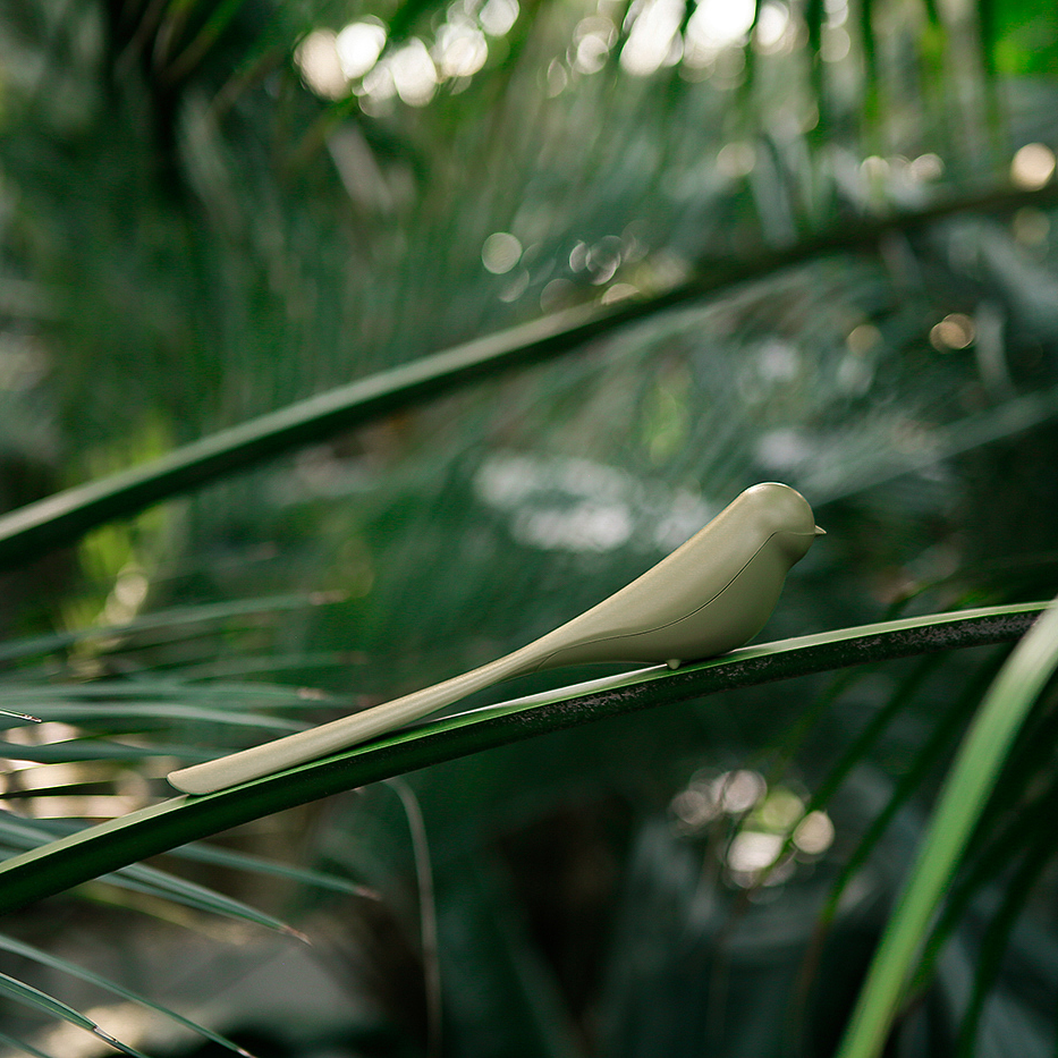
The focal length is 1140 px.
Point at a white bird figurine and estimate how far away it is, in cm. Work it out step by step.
Pixel: (611, 629)
Edge pixels: (188, 792), (821, 534)
Size in pixels = sqrt((821 - 188)**2 + (792 - 534)**2) = 684 px
Physical size ~ 16.5 cm
Depth = focal length * physical size / size in pixels = 1140 * 16.5 / 684 = 27.5 cm
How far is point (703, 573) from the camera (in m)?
0.28
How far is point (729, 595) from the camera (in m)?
0.28
